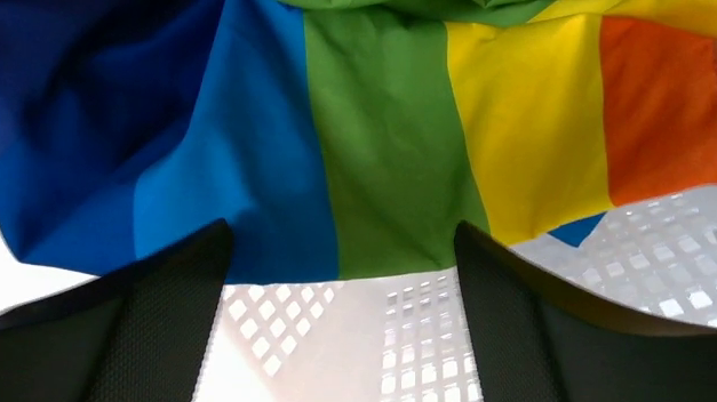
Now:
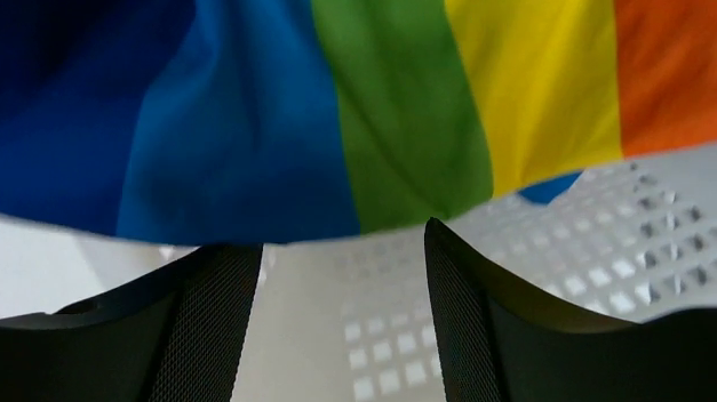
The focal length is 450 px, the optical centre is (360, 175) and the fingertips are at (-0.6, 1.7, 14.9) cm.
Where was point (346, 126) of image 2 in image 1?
[334, 188]
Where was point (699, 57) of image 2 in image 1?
[675, 100]
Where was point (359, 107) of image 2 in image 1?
[347, 172]
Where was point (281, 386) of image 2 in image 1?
out of view
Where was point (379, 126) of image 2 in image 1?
[367, 186]
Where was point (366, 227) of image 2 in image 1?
[348, 272]
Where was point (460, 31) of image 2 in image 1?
[460, 93]
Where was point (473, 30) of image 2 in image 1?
[472, 90]
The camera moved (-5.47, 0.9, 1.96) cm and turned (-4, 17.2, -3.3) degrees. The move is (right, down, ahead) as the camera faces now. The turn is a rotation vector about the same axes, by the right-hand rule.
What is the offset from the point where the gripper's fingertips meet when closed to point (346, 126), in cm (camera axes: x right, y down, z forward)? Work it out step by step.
Same point in image 1: (334, 188)
Lens distortion: small
Without the rotation = (334, 188) rotated by (4, -17.2, 3.3) degrees = (192, 150)
Disparity in x = 192 - 346 = -154 px
Pixels from centre = 192 - 360 = -168 px
Depth = (focal length · move right - pixels from centre · move ahead) / disparity = (450 · (-5.47) - (-168) · 1.96) / (-154) = (-2461.5 - (-329.28)) / (-154) = -2132.22 / (-154) = 13.8 cm
Right of the camera = (x - centre x) · depth / focal length = (346 - 360) · 13.8 / 450 = -0.4 cm
Down from the camera = (y - centre y) · depth / focal length = (126 - 175) · 13.8 / 450 = -1.5 cm
Offset = (right, down, depth) - fingertips = (-0.4, -1.5, 13.8) - (-0.6, 1.7, 14.9) = (0.2, -3.2, -1.1) cm
Between the fingers? no
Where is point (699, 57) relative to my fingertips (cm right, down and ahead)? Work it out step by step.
Same point in image 1: (675, 100)
Lens distortion: small
Without the rotation = (675, 100) rotated by (4, -17.2, 3.3) degrees = (511, 93)
Disparity in x = 511 - 699 = -188 px
Pixels from centre = 511 - 360 = 151 px
Depth = (focal length · move right - pixels from centre · move ahead) / disparity = (450 · (-5.47) - 151 · 1.96) / (-188) = (-2461.5 - 295.96) / (-188) = -2757.46 / (-188) = 14.7 cm
Right of the camera ≈ 11.3 cm
Down from the camera ≈ -3.9 cm
Offset = (right, down, depth) - fingertips = (11.3, -3.9, 14.7) - (-0.6, 1.7, 14.9) = (11.9, -5.6, -0.2) cm
Between the fingers? no
